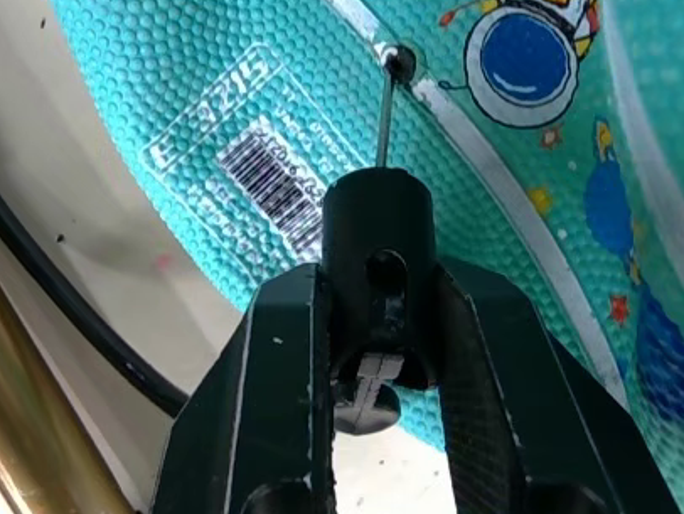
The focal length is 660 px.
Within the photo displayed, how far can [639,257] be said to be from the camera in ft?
0.230

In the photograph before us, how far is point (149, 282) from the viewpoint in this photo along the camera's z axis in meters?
0.204

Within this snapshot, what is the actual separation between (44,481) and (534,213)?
169 millimetres

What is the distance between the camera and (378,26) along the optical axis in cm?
12.5

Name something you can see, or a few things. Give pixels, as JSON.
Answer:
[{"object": "needle", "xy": [386, 118]}]

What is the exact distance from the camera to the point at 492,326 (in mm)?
76

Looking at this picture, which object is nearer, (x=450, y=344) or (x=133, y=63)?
(x=450, y=344)

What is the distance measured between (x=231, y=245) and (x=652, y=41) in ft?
0.301

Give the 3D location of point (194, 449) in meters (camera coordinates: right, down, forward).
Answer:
(-0.014, 0.019, 0.064)

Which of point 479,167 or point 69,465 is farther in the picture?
point 69,465

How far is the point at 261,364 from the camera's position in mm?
71

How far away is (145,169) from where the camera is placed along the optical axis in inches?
5.20

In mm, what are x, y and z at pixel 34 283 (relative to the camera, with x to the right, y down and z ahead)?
(-101, 9, 211)

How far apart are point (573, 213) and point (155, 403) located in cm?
14.6

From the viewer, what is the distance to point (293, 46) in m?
0.129

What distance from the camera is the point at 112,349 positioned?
0.666 ft

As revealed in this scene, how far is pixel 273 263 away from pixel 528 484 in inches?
3.15

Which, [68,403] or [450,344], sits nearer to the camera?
[450,344]
